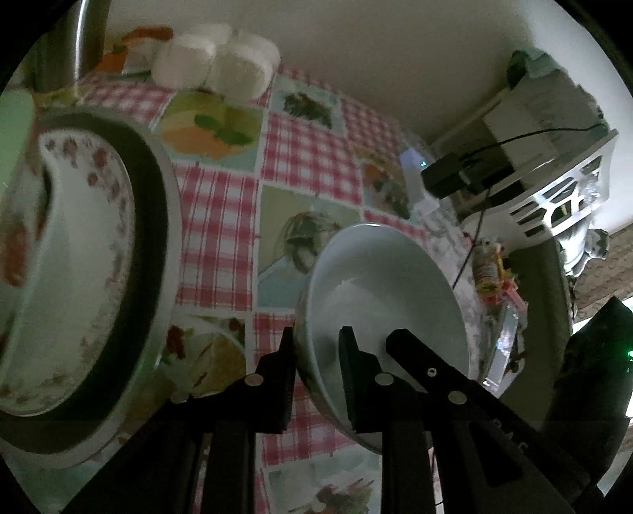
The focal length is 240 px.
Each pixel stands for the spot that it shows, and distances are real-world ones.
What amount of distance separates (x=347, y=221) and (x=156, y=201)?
19.0 centimetres

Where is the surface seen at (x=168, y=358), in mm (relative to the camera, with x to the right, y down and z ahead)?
(-98, 58, 134)

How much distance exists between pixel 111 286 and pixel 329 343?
124 millimetres

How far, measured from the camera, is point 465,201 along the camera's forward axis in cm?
47.1

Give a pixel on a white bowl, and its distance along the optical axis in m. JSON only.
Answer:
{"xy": [388, 301], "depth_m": 0.159}

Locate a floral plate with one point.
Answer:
(79, 245)

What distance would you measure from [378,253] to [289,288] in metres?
0.084

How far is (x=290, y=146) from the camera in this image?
0.248 meters

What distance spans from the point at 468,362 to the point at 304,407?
0.125 meters

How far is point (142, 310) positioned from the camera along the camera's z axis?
0.094 metres

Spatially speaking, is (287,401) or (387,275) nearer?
(287,401)

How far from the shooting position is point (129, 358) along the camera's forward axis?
0.083 meters

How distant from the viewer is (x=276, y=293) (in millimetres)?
190

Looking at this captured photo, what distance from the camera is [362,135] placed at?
340mm

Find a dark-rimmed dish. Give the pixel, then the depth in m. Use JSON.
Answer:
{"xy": [154, 221], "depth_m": 0.108}

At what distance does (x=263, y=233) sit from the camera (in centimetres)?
20.1

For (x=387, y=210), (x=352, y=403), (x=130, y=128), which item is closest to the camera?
(x=352, y=403)

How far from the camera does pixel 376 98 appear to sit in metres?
0.424

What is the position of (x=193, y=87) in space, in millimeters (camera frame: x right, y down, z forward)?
(-143, -216, 196)
